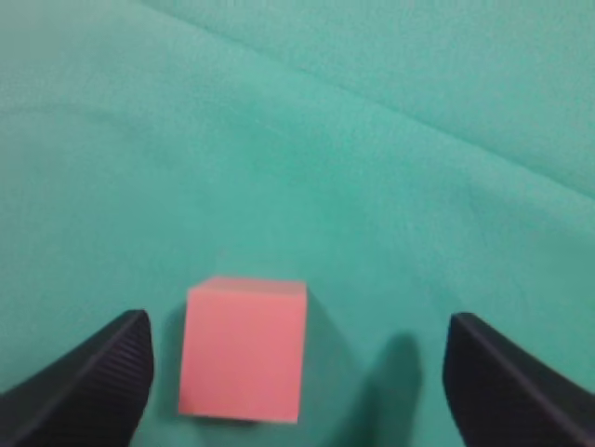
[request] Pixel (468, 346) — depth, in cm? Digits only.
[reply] 10.4
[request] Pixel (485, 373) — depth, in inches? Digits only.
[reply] 3.8
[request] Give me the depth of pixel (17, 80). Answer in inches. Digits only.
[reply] 6.2
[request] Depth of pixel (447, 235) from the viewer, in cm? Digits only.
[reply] 15.1
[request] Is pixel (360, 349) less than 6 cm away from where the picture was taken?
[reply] nope
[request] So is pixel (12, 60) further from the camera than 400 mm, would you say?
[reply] nope
